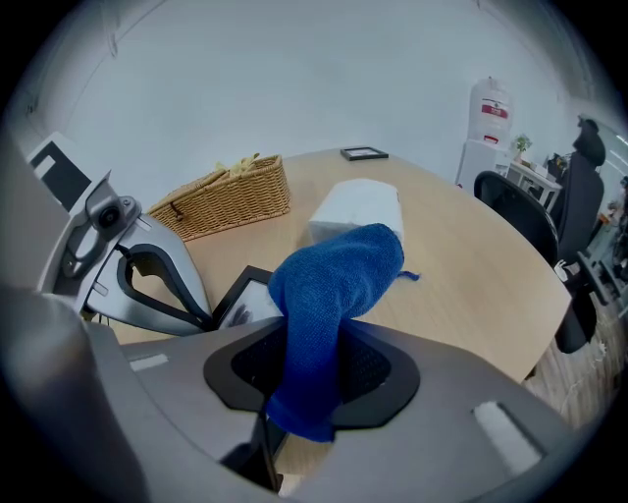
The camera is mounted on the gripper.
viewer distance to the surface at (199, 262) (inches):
8.3
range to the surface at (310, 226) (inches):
5.8
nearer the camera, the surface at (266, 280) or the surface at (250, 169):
surface at (266, 280)
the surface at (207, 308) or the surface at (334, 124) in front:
surface at (207, 308)
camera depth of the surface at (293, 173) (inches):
19.1
